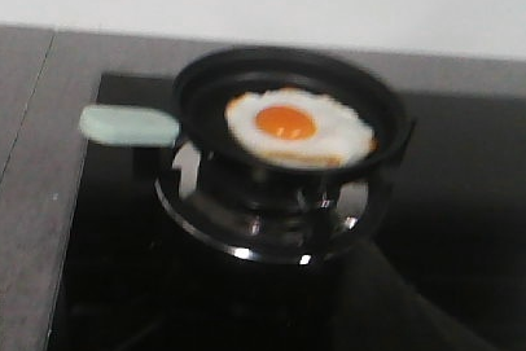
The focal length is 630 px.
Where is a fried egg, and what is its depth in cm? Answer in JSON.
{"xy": [293, 127], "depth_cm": 43.9}
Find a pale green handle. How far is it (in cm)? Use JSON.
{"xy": [114, 126], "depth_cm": 36.2}
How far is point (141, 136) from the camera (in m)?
0.376
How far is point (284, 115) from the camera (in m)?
0.448
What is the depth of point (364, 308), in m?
0.105
